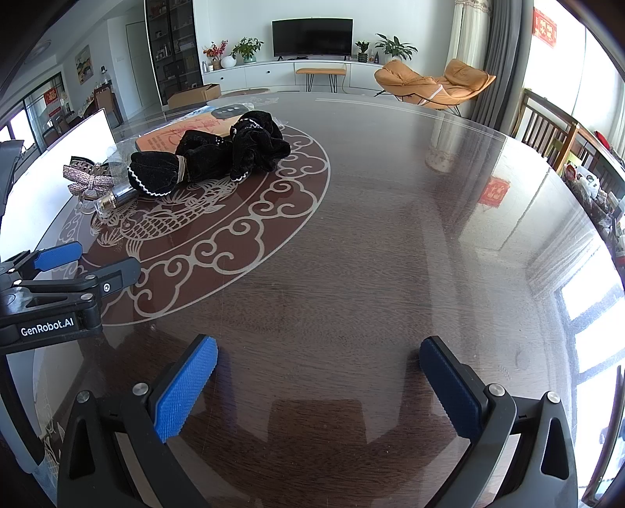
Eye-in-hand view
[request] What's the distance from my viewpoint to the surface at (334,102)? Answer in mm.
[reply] Its depth is about 360 mm.
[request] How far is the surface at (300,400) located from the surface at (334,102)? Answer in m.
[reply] Estimated: 0.448 m.
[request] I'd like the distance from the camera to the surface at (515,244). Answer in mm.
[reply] About 163 mm.
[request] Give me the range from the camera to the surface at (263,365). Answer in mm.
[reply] I'd estimate 111 mm.
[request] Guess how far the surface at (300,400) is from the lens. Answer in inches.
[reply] About 4.0 in from the camera.
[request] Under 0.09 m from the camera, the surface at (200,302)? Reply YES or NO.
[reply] NO
